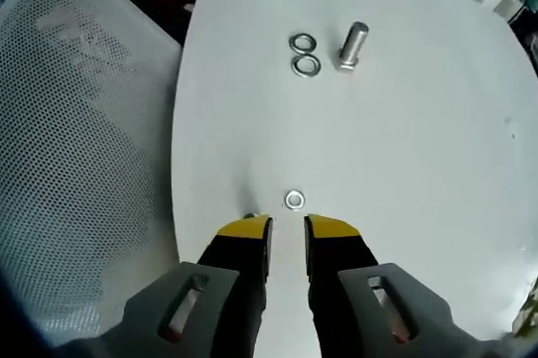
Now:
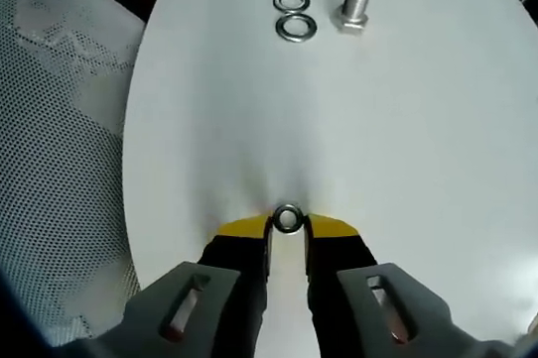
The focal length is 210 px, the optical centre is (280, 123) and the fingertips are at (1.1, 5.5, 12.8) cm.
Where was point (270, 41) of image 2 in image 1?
[286, 75]
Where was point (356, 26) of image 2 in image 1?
[350, 67]
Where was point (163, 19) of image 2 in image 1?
[197, 46]
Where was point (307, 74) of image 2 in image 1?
[313, 102]
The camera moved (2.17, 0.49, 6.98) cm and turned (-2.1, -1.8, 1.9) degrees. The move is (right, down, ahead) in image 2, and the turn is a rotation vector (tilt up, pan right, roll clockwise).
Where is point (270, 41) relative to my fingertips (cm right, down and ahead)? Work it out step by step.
Same point in image 1: (286, 75)
Lens distortion: too large to triangulate
Depth ≈ 16.4 cm
Right of the camera ≈ -0.9 cm
Down from the camera ≈ -6.8 cm
From the fingertips = (right, down, depth) - fingertips = (-0.9, -6.8, 16.4) - (1.1, 5.5, 12.8) = (-2.0, -12.3, 3.6) cm
Between the fingers? no
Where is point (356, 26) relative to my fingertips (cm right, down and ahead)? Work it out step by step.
Same point in image 1: (350, 67)
Lens distortion: too large to triangulate
Depth ≈ 15.7 cm
Right of the camera ≈ 6.5 cm
Down from the camera ≈ -8.3 cm
From the fingertips = (right, down, depth) - fingertips = (6.5, -8.3, 15.7) - (1.1, 5.5, 12.8) = (5.4, -13.8, 2.9) cm
Between the fingers? no
